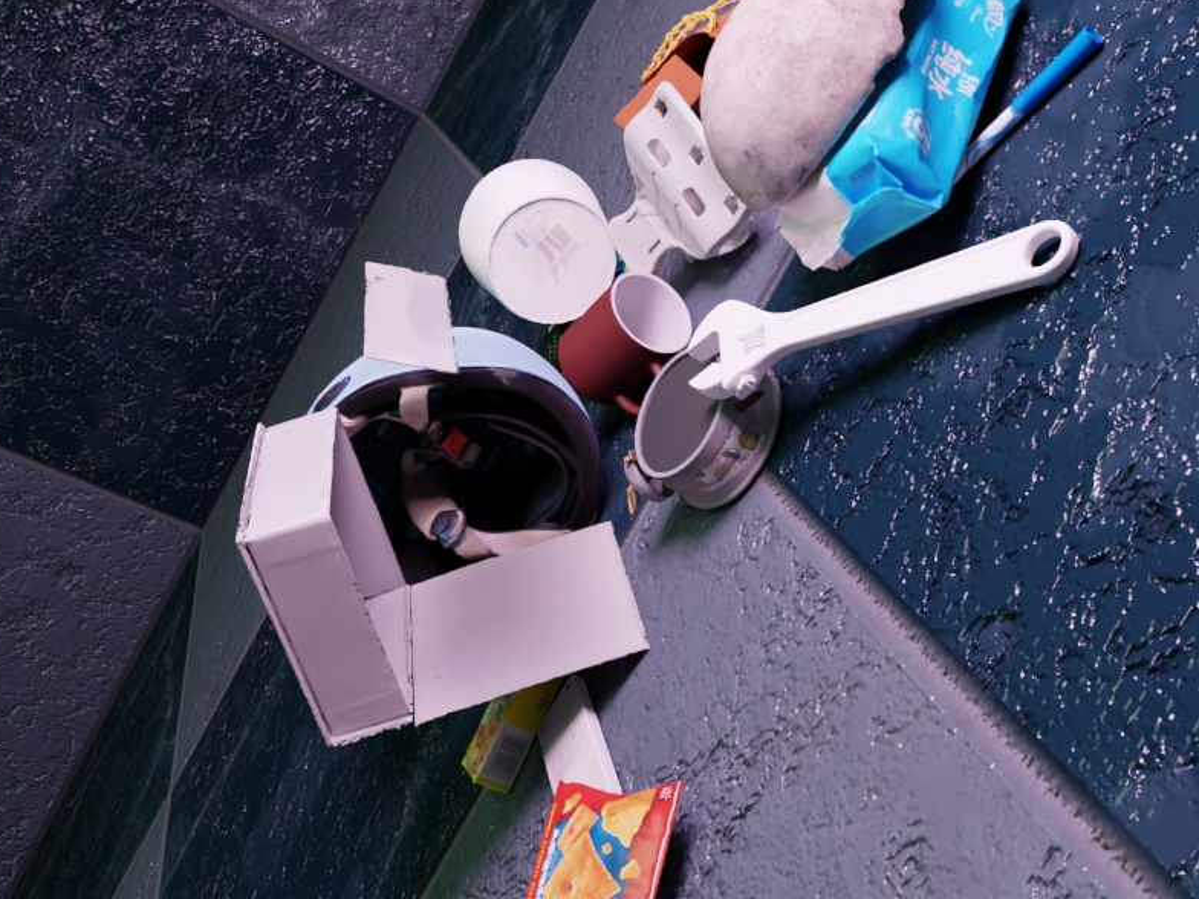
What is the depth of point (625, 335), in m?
1.044
